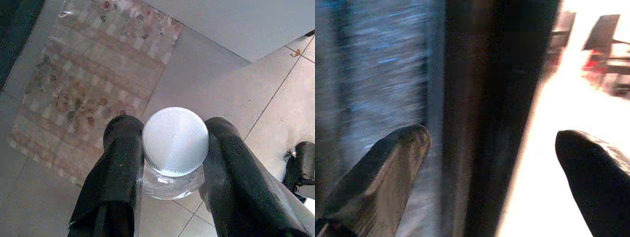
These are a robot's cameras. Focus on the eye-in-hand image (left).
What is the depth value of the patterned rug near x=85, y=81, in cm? 70.2cm
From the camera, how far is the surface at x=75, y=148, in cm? 72.8cm
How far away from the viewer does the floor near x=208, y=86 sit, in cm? 66.2cm
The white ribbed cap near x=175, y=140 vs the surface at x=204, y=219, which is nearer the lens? the white ribbed cap near x=175, y=140
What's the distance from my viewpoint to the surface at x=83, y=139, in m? 0.722m
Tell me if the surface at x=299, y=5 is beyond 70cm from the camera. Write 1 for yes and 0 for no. 0
